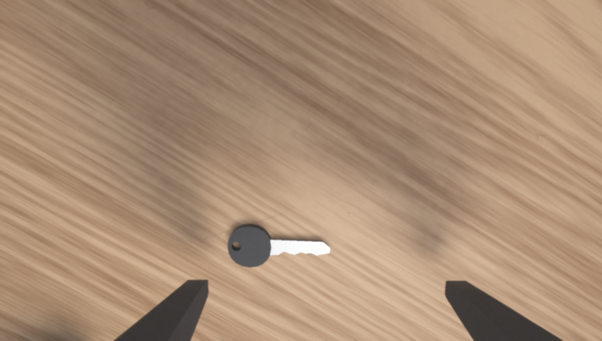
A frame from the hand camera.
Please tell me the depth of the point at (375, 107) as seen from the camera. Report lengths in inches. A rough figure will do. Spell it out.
Five inches.
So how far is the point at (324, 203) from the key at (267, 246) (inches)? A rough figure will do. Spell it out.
One inch.
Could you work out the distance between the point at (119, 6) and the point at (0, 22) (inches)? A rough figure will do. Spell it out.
Two inches.
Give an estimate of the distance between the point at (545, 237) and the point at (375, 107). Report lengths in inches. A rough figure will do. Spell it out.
Four inches.
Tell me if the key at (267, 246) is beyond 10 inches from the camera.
No.
